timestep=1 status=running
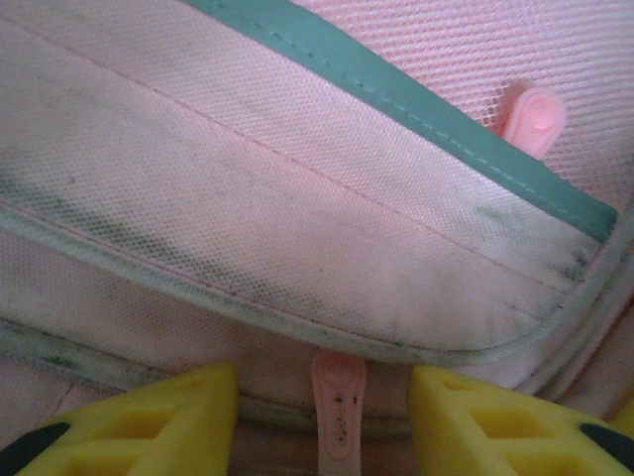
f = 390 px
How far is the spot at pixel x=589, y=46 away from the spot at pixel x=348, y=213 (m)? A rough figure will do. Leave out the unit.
0.07
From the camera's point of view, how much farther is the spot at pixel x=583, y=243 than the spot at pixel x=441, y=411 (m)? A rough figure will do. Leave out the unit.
0.03
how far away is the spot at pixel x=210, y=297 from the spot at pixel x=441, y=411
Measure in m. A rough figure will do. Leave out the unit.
0.05
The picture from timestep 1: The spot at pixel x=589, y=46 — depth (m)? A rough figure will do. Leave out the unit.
0.09
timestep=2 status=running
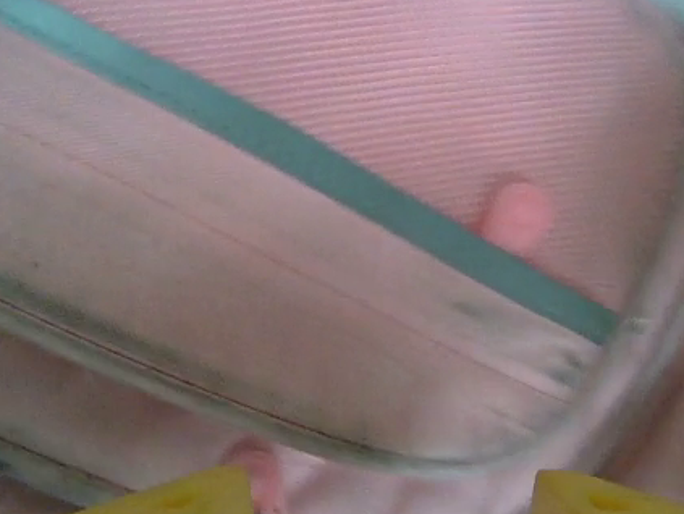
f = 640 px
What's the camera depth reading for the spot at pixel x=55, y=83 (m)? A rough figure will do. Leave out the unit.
0.13
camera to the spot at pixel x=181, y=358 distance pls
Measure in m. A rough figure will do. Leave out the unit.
0.13
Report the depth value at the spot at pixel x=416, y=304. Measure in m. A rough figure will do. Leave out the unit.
0.14
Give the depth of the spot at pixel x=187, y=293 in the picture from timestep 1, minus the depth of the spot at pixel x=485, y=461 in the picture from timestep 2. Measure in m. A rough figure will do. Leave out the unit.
-0.06
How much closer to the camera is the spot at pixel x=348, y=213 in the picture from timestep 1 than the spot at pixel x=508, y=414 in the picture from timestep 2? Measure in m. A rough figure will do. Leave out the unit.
0.06
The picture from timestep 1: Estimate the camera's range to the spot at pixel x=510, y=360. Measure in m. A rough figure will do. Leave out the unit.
0.10
